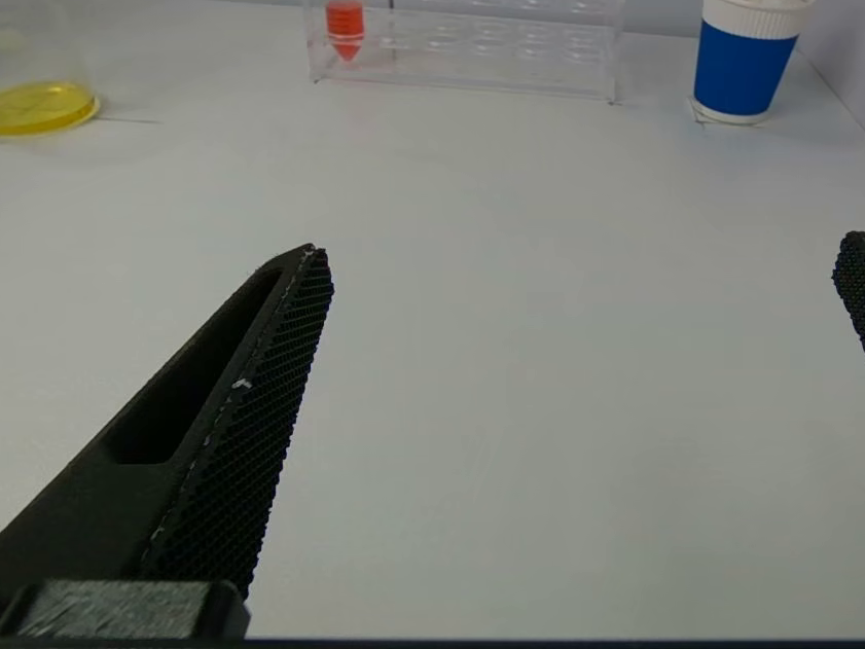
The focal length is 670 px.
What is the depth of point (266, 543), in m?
0.221
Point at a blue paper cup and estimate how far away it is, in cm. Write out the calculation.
Pixel: (748, 30)
Endpoints: (699, 44), (789, 54)
Apparent span = √((789 − 699)² + (54 − 44)²) = 91 px
True span ≈ 6.3 cm
Depth = focal length × true span / apparent span = 670 × 6.3 / 91 = 46.4 cm
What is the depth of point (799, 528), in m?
0.242
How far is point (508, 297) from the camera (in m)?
0.331
